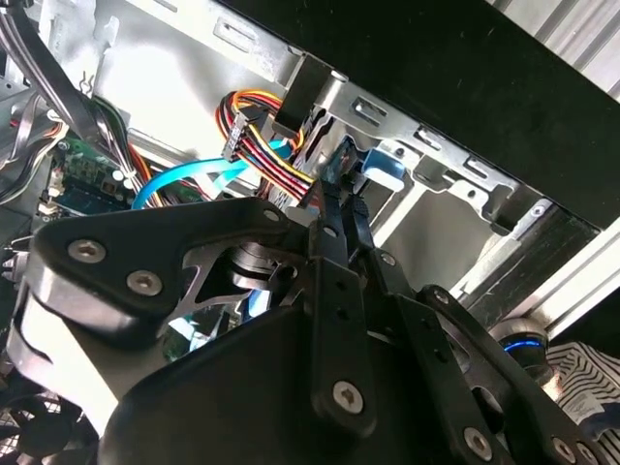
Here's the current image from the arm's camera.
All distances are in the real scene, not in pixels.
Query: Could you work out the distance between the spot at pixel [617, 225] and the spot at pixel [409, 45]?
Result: Around 0.365 meters, point to point.
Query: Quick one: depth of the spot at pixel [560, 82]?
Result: It's about 0.115 meters away.
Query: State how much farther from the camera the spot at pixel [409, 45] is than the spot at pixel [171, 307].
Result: Just about 0.038 meters.
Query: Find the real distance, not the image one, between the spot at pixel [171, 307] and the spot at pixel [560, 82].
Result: Straight line: 0.126 meters.
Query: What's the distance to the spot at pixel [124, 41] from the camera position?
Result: Looks like 0.262 meters.
